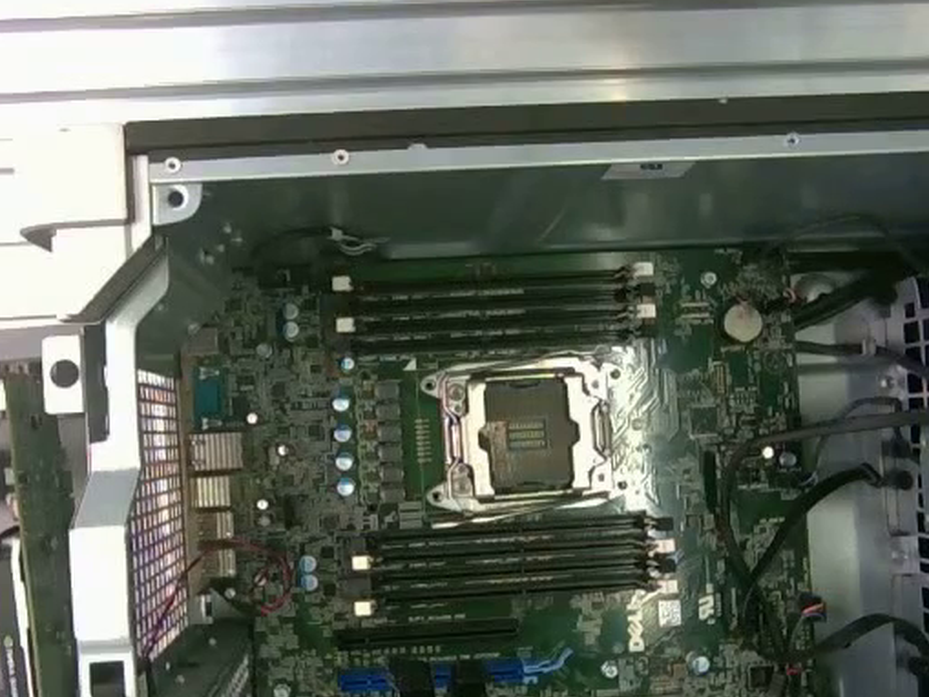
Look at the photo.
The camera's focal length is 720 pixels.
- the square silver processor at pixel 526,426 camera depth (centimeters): 36.0
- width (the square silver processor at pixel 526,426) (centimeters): 8.4
